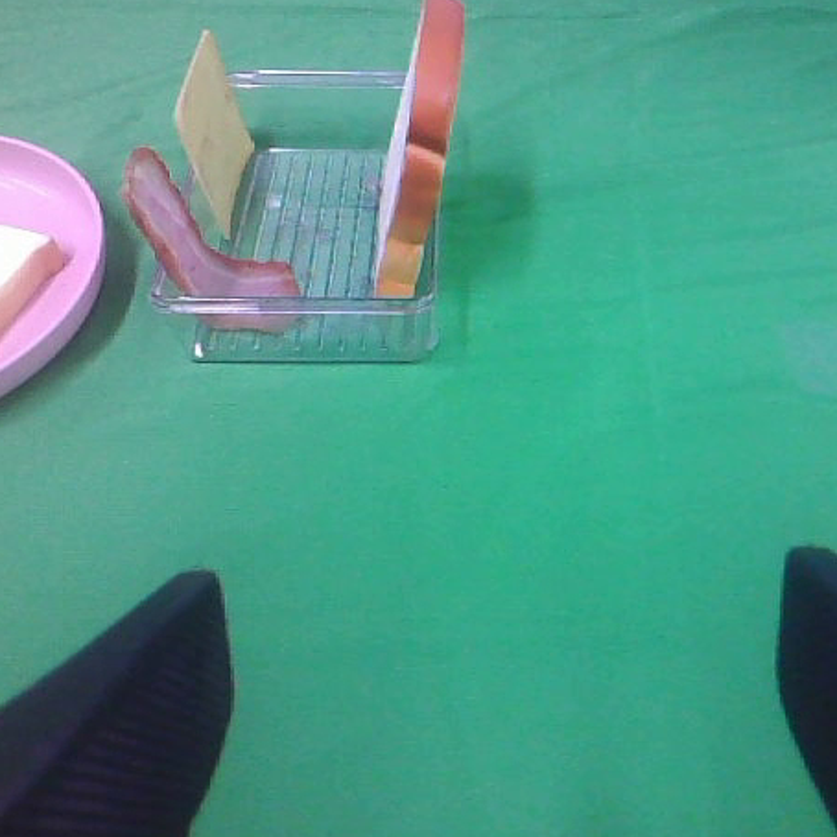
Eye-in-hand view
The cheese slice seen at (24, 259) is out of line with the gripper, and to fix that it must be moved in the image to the right.
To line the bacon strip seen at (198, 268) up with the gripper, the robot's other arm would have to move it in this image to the right.
